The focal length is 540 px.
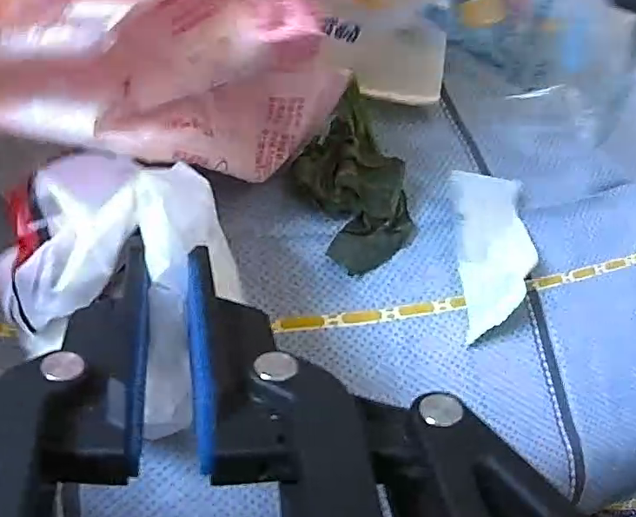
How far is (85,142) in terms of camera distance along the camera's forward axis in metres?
0.126

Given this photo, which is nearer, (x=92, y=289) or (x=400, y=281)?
(x=92, y=289)

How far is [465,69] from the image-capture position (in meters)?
0.255

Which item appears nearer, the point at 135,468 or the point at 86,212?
the point at 135,468

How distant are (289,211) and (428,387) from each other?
0.082 meters

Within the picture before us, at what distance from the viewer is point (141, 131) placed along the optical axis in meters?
0.131

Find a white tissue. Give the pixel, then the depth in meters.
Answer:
(491, 260), 0.204 meters

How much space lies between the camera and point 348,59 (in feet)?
0.688

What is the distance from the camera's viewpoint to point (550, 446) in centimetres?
17.5

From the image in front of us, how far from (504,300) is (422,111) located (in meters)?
0.095

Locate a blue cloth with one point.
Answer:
[621, 268]

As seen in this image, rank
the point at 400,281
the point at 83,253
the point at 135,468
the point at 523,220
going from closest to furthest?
the point at 135,468
the point at 83,253
the point at 400,281
the point at 523,220

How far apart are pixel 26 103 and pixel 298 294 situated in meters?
0.107

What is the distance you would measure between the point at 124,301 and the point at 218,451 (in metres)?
0.040

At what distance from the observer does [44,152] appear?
0.419 feet

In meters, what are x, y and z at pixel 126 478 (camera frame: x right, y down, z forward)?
(-0.025, 0.034, 0.070)

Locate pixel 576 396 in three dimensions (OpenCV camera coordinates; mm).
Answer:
(102, 58, 186)

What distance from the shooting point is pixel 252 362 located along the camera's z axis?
8.8 cm

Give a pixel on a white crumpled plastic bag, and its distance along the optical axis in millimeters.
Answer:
(100, 242), 112 millimeters

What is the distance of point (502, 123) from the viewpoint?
0.794 ft

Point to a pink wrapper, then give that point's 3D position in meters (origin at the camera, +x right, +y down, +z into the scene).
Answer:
[152,60], at (-0.041, -0.049, 0.122)
